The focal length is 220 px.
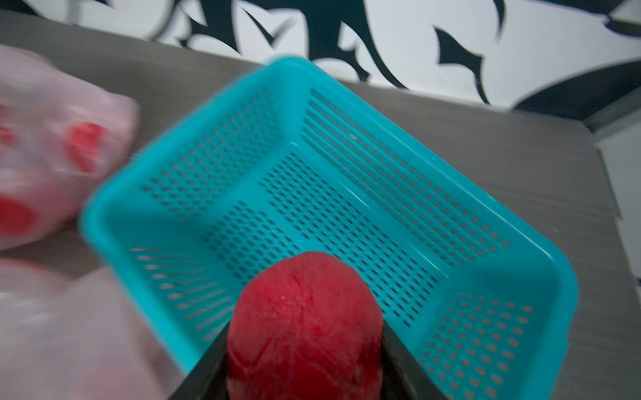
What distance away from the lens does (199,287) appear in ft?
0.67

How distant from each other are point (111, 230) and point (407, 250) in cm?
30.4

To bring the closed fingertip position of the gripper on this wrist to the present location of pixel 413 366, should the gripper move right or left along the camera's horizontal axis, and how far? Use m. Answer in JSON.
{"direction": "right", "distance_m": 0.026}

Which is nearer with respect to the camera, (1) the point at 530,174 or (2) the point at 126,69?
(1) the point at 530,174

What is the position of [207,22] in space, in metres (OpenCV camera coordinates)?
(-0.175, -0.285, 0.381)

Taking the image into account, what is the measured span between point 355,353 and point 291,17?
1.392 feet

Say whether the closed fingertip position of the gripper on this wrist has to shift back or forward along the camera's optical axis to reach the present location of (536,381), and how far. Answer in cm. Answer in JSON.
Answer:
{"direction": "forward", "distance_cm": 6.5}

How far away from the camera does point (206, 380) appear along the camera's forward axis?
0.179 ft

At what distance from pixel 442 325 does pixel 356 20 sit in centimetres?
39.9

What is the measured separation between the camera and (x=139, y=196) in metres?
0.20

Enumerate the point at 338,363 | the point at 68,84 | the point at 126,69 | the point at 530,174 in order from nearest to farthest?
the point at 338,363
the point at 68,84
the point at 530,174
the point at 126,69

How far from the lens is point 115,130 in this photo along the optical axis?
249 mm

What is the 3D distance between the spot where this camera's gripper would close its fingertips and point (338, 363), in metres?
0.04

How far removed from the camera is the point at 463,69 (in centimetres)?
36.4

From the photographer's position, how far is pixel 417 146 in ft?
0.73

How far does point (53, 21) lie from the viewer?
17.12 inches

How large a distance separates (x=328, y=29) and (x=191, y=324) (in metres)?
0.41

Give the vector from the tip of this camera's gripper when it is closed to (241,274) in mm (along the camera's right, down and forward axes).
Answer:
(-81, 30, 168)

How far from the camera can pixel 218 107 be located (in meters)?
0.22

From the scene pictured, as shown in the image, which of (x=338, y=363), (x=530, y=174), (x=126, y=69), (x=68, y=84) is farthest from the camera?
(x=126, y=69)

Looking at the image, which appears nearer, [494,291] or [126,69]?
[494,291]

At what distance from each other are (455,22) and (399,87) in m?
0.11

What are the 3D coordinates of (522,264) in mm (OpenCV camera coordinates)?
(200, 55, 210)

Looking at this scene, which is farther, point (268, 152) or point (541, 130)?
point (541, 130)

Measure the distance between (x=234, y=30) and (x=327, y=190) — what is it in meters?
0.31

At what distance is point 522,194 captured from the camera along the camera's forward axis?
0.34 metres

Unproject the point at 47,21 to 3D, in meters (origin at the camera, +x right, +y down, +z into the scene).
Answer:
(-0.510, -0.327, 0.435)
